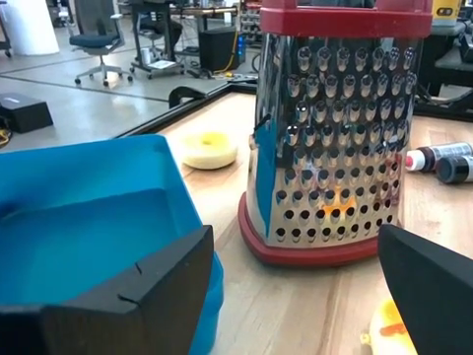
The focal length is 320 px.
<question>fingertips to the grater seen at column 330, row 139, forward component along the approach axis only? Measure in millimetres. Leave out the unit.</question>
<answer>134</answer>
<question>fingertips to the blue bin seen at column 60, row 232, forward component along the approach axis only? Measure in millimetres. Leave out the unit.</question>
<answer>181</answer>
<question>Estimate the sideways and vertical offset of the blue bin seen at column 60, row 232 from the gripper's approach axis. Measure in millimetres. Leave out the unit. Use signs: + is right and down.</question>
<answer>[-218, +100]</answer>
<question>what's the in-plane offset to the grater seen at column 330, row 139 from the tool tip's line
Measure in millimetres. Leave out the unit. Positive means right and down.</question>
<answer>[+35, -4]</answer>
